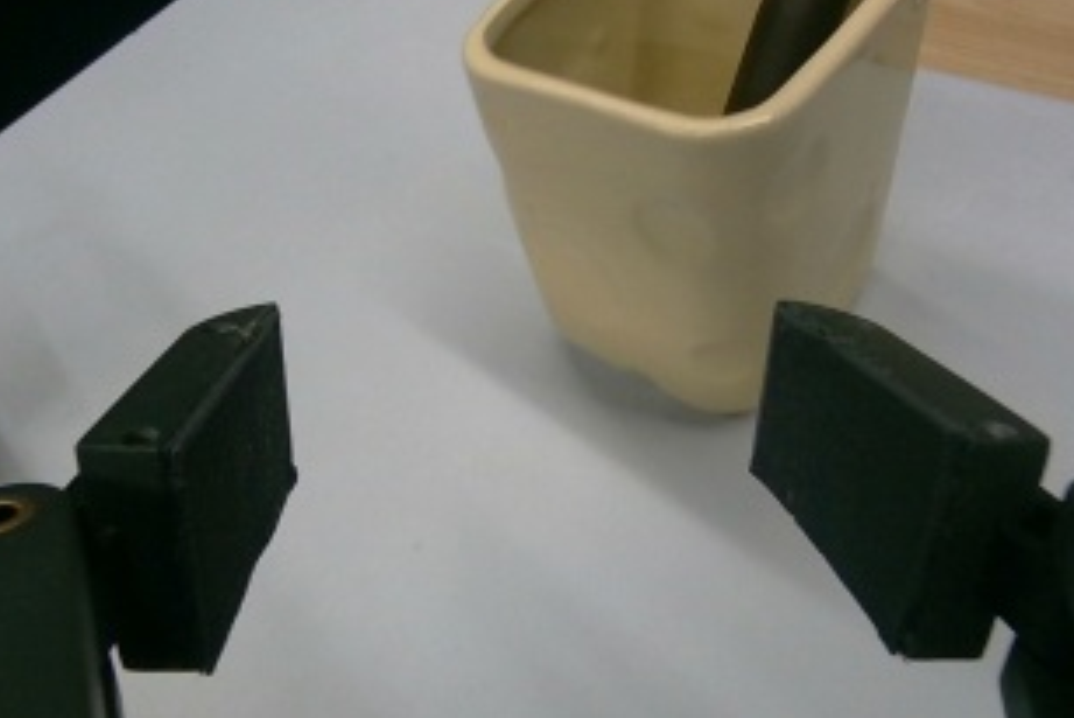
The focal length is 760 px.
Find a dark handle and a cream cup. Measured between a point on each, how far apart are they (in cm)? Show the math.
Dark handle: at (795, 19), depth ≈ 17.0 cm
Cream cup: at (683, 215), depth ≈ 15.8 cm
Offset in the image plane ≈ 5.5 cm
Depth offset = 17.0 − 15.8 = 1.2 cm
Straight-line distance = √(offset in the image plane² + depth offset²) = √(5.5² + 1.2²) = 5.6 cm
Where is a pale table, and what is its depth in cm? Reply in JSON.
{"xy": [432, 649], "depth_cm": 21.1}
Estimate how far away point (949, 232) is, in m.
0.24
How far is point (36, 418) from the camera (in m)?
0.31
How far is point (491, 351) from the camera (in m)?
0.26
